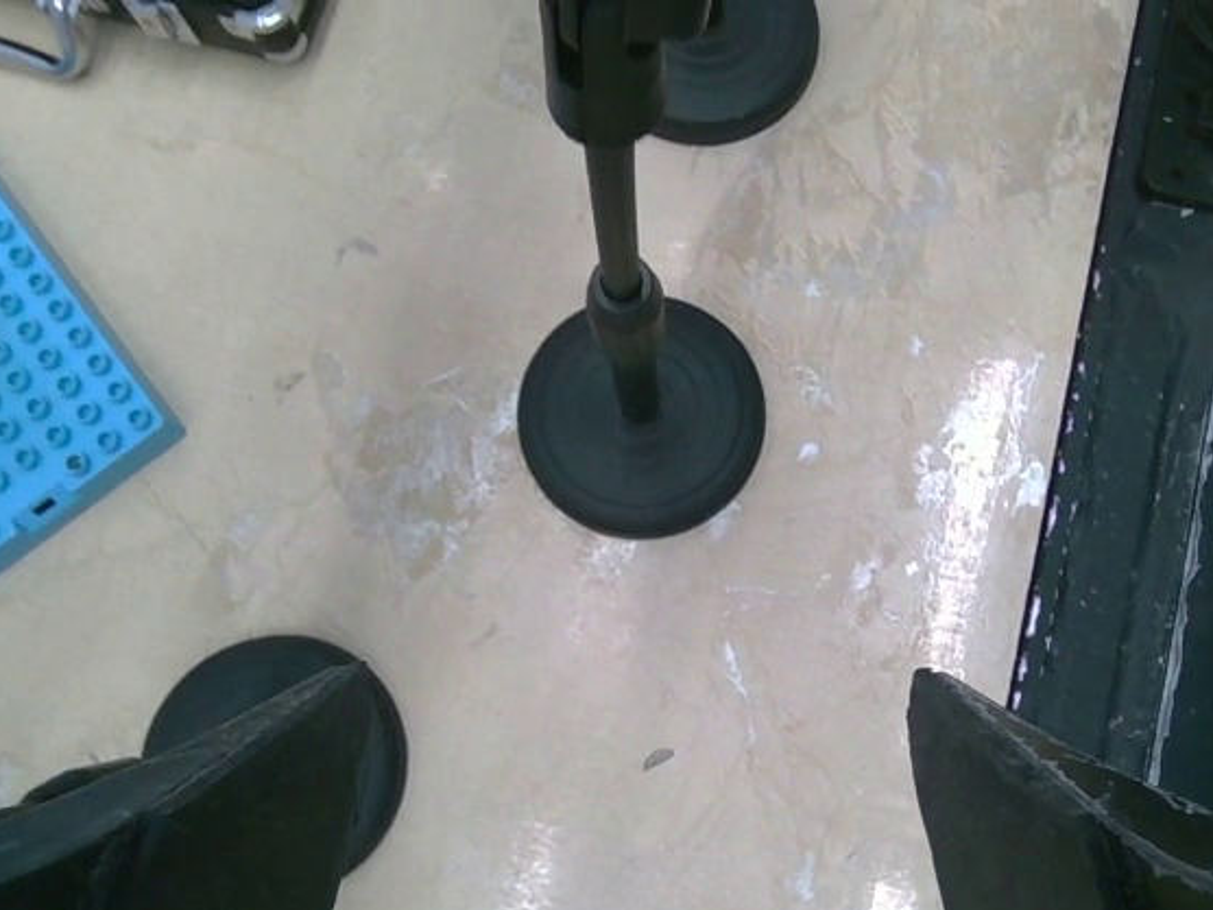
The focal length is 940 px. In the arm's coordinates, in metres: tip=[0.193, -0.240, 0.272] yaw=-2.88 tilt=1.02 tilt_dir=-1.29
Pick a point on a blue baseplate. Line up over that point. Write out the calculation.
Blue baseplate: pixel (59, 424)
Going straight down, the gripper lands at: (683, 697)
Gap right in the picture: about -0.272 m
Gap up in the picture: about 0.115 m
Picture right, in the arm's axes = (cos(yaw), sin(yaw)) = (cos(-2.88), sin(-2.88)) = (-0.966, -0.259)
Picture up, in the arm's axes = (-sin(yaw), cos(yaw)) = (0.259, -0.966)
Move = gap right * picture right + gap up * picture up = -0.272 * (-0.966, -0.259) + 0.115 * (0.259, -0.966) = (0.293, -0.041) m
Target = tip + move = (0.193, -0.240) + (0.293, -0.041) = (0.486, -0.281) m
Distance to move = sqrt(0.293^2 + (-0.041)^2) = 0.296 m
Lined up before moving (within 0.02 m)? 0.296 >= 0.02, so no
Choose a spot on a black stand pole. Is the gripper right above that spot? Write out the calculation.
Black stand pole: pixel (638, 391)
Going straight down, the gripper lands at: (683, 697)
Gap right in the picture: about -0.017 m
Gap up in the picture: about 0.115 m
Picture right, in the arm's axes = (cos(yaw), sin(yaw)) = (cos(-2.88), sin(-2.88)) = (-0.966, -0.259)
Picture up, in the arm's axes = (-sin(yaw), cos(yaw)) = (0.259, -0.966)
Move = gap right * picture right + gap up * picture up = -0.017 * (-0.966, -0.259) + 0.115 * (0.259, -0.966) = (0.046, -0.107) m
Target = tip + move = (0.193, -0.240) + (0.046, -0.107) = (0.239, -0.347) m
Distance to move = sqrt(0.046^2 + (-0.107)^2) = 0.116 m
Lined up (within 0.02 m)? 0.116 >= 0.02, so no
